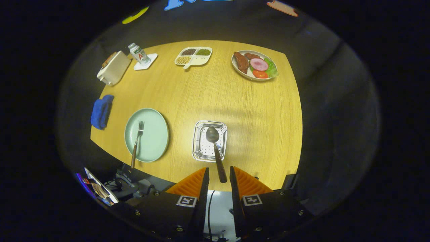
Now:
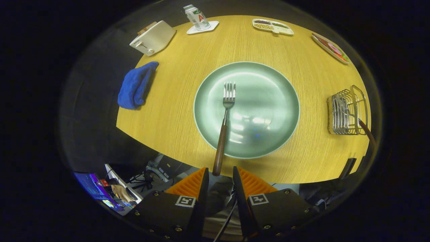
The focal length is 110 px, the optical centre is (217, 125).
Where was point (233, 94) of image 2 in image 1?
[142, 129]
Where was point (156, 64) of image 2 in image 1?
[112, 97]
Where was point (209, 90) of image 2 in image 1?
[133, 124]
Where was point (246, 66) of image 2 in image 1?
[148, 108]
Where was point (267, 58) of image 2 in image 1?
[166, 98]
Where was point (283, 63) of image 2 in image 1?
[175, 100]
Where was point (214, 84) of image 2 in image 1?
[135, 121]
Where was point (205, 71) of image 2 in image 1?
[133, 109]
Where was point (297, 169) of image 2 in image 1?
[179, 173]
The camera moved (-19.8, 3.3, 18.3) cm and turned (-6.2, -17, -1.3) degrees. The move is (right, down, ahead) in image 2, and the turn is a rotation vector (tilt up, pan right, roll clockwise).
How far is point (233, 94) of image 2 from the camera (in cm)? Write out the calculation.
Match in image 1: (142, 129)
Lens distortion: too large to triangulate
Depth by eye ≈ 21.7 cm
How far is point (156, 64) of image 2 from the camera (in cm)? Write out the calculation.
Match in image 1: (112, 97)
Lens distortion: too large to triangulate
Depth by eye ≈ 29.4 cm
